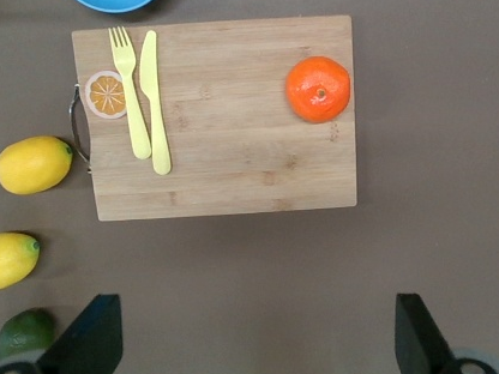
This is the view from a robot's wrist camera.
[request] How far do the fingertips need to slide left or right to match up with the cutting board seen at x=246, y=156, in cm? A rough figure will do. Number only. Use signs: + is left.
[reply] +4
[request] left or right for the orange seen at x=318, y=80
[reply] right
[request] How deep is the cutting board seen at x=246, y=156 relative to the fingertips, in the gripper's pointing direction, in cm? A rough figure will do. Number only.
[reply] 41
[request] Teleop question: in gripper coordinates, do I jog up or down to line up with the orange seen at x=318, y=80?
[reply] up
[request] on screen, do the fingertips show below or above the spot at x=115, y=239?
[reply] below
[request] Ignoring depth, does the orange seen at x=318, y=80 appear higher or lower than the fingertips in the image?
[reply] higher
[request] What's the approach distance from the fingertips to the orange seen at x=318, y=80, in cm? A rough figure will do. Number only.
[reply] 35
